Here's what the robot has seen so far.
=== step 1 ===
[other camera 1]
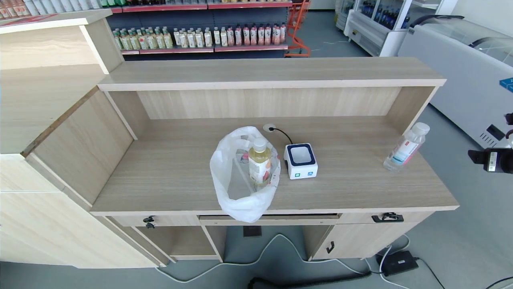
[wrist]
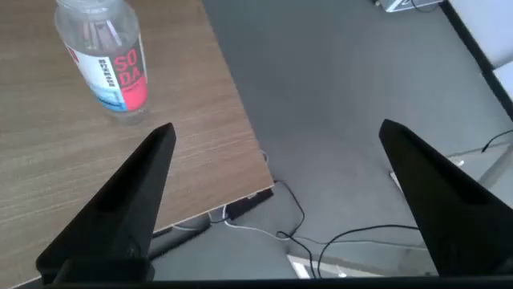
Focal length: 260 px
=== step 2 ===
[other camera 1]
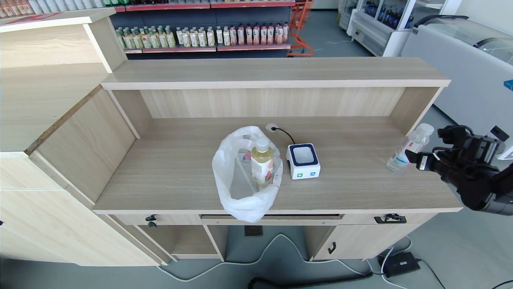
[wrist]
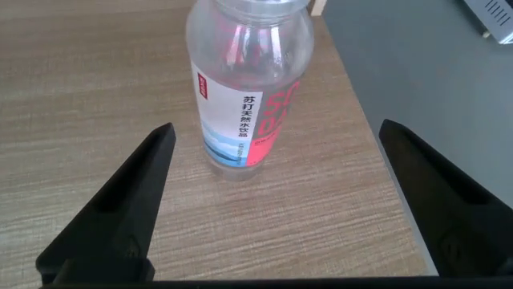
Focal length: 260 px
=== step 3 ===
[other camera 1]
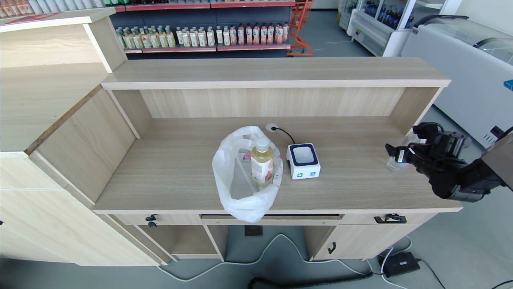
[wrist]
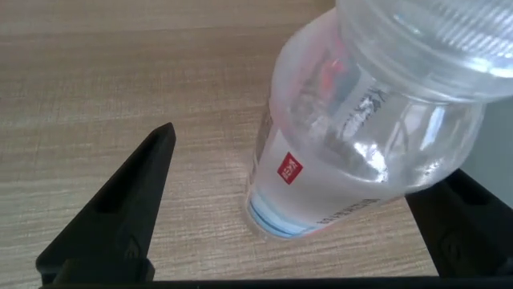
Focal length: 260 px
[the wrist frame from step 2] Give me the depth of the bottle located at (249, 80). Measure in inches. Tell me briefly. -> 4 in or so.
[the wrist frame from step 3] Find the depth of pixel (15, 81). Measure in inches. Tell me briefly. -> Around 9 in.
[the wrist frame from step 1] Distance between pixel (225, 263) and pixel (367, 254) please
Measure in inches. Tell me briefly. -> Approximately 26 in.
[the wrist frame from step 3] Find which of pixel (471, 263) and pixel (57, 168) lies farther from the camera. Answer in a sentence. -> Pixel (57, 168) is more distant.
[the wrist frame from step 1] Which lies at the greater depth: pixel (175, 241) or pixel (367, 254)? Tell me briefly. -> Probably pixel (367, 254).
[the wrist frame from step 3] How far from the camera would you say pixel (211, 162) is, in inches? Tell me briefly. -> 8 in.
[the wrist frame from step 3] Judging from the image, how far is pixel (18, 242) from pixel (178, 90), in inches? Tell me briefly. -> Somewhere around 6 in.
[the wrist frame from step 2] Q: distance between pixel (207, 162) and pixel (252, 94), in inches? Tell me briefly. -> 5 in
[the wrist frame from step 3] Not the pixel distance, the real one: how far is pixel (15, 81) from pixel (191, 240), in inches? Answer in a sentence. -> They're about 8 in apart.
